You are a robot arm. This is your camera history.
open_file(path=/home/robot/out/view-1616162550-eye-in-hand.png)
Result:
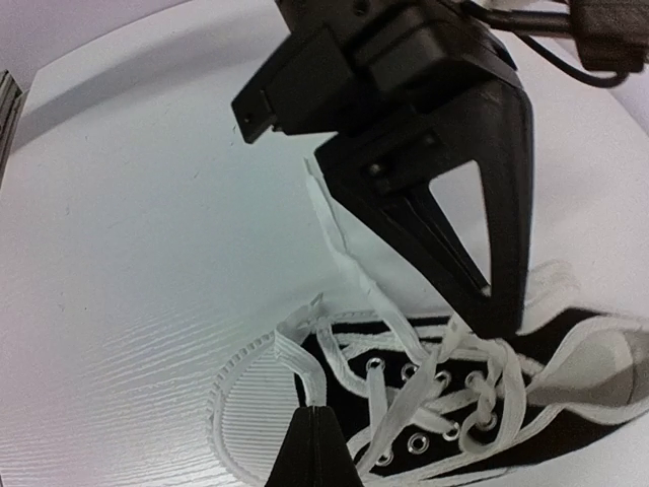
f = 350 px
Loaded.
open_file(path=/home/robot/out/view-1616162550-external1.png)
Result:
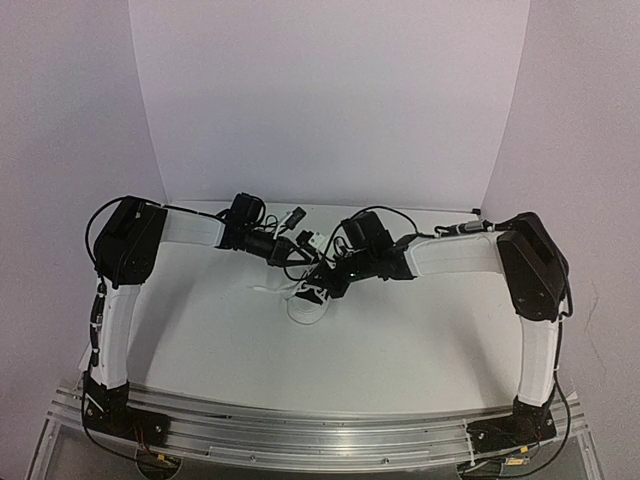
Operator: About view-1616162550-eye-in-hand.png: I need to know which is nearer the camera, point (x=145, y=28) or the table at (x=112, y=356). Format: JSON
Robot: {"estimate": "table at (x=112, y=356)"}
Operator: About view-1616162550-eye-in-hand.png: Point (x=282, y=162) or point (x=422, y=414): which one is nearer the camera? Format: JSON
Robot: {"estimate": "point (x=422, y=414)"}
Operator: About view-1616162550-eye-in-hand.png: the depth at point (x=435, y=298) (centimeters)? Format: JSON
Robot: {"estimate_cm": 20.1}
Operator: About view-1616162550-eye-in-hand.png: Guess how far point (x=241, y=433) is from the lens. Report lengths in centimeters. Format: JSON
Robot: {"estimate_cm": 13.7}
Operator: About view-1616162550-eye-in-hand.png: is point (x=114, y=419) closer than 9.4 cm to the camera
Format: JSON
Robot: {"estimate": false}
